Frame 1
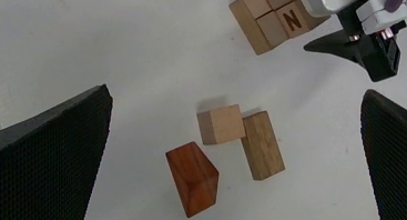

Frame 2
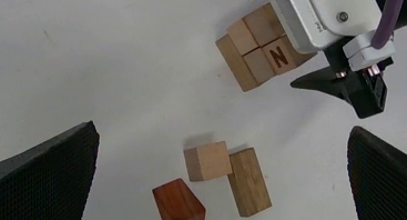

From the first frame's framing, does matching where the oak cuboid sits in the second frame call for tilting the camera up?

yes

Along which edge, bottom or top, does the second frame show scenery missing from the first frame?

top

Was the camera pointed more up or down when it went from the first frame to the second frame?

up

